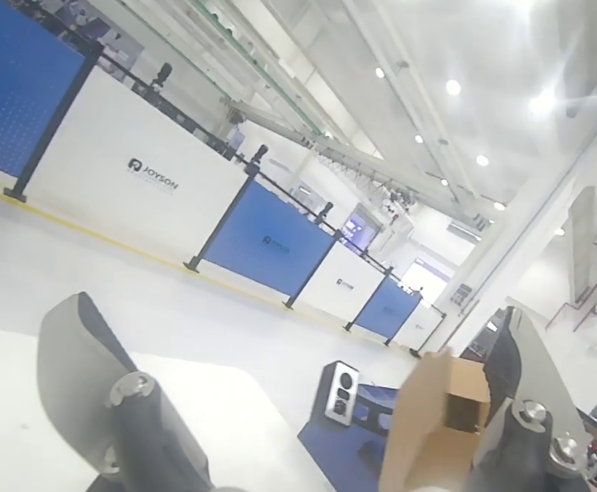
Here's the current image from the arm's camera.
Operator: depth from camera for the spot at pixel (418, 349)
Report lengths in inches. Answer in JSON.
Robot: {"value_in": 230.5}
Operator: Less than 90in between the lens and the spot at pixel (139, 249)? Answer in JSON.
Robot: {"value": false}
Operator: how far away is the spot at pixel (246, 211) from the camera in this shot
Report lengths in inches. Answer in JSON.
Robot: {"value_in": 142.0}
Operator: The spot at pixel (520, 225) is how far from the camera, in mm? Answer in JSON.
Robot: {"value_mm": 5170}
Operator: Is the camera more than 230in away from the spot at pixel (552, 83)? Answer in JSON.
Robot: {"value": false}
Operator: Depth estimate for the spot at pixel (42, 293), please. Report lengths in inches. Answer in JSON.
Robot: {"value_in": 75.3}
